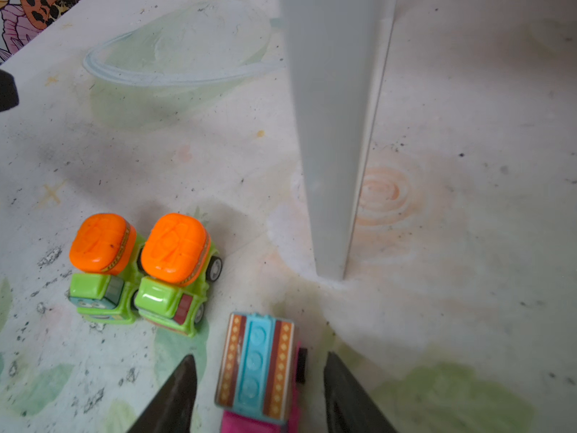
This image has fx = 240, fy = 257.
Figure out whether the table at 440,310 or the surface at 471,165 is nearer the camera.
(A) the table at 440,310
(B) the surface at 471,165
Answer: (A)
distance from camera to the surface at 281,82?
(A) 19.9cm
(B) 29.6cm
(C) 44.2cm
Answer: (A)
In three-dimensional space, how far apart are the table at 440,310 and the surface at 281,82?
(A) 33.7cm
(B) 9.4cm
(C) 63.8cm
(D) 17.8cm
Answer: (D)
Give me the range from the camera to the surface at 213,217.
(A) 14.8cm
(B) 9.8cm
(C) 6.5cm
(D) 4.3cm
Answer: (A)
Farther one, the surface at 465,106 or the surface at 343,315?
(A) the surface at 343,315
(B) the surface at 465,106
Answer: (B)
Looking at this photo, what's the depth of the surface at 284,87?
(A) 11.7cm
(B) 19.5cm
Answer: (B)
Where along the depth axis is the surface at 491,140, counting from the camera?
(A) 8.9cm
(B) 25.0cm
(C) 14.9cm
(D) 41.9cm
Answer: (C)
Next, the distance between the surface at 465,106 and the surface at 284,87.
(A) 8.3cm
(B) 11.8cm
Answer: (B)
